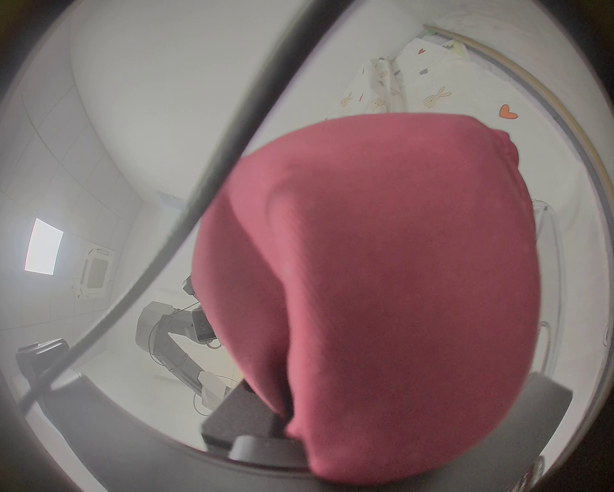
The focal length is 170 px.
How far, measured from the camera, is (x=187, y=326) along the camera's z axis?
0.959 ft

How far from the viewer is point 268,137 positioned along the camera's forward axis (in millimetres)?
1040
